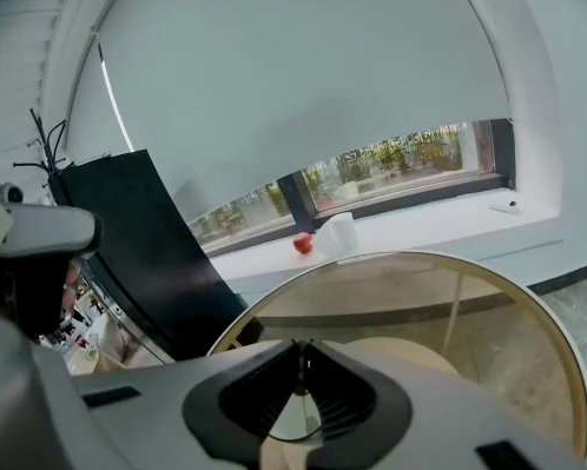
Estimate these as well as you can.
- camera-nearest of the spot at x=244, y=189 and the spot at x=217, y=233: spot at x=244, y=189
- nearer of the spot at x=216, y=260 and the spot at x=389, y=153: spot at x=389, y=153
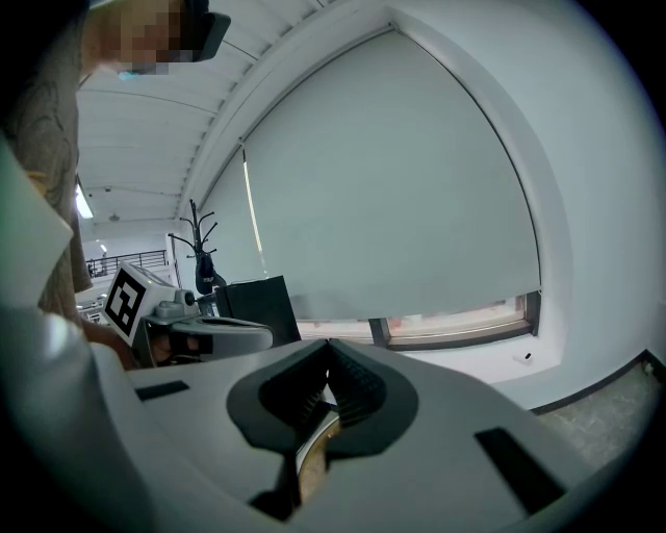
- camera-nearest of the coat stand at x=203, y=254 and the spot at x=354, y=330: coat stand at x=203, y=254
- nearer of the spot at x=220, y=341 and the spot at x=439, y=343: spot at x=220, y=341
